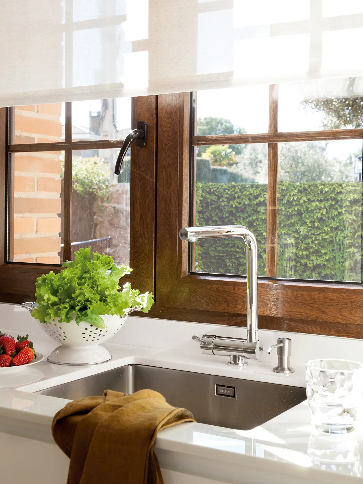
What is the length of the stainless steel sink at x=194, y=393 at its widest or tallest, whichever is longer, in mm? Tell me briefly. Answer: Taking its longest dimension, the stainless steel sink at x=194, y=393 measures about 583mm.
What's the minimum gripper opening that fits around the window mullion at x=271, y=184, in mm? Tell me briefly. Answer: The real width of the window mullion at x=271, y=184 is roughly 21mm.
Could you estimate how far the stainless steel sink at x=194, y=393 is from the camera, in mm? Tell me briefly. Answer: In this image, the depth of the stainless steel sink at x=194, y=393 is roughly 1839mm.
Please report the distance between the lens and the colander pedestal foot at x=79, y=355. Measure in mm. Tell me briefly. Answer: The colander pedestal foot at x=79, y=355 sits 1854mm from the camera.
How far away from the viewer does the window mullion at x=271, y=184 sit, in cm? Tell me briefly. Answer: The range from the camera to the window mullion at x=271, y=184 is 195cm.
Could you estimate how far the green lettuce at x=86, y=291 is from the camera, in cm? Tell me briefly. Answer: From the lens, the green lettuce at x=86, y=291 is about 181cm away.
